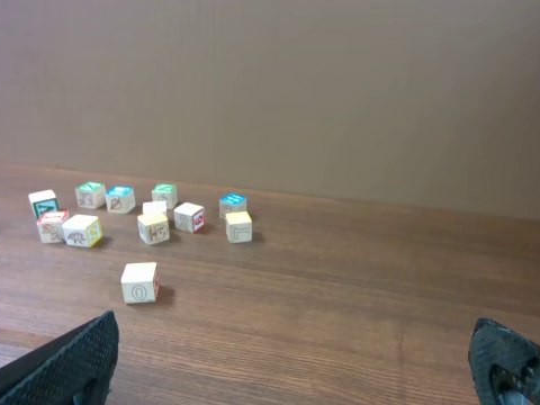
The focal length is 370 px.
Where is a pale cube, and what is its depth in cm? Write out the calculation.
Pixel: (138, 279)
Opposite edges: (139, 264), (141, 302)
Apparent size = √((141 − 139)² + (302 − 264)²) = 38 px
Physical size ≈ 3.8 cm
Depth = focal length × physical size / apparent size = 370 × 3.8 / 38 = 37.0 cm
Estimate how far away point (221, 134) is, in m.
0.62
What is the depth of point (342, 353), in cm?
32.5
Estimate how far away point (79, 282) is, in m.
0.39
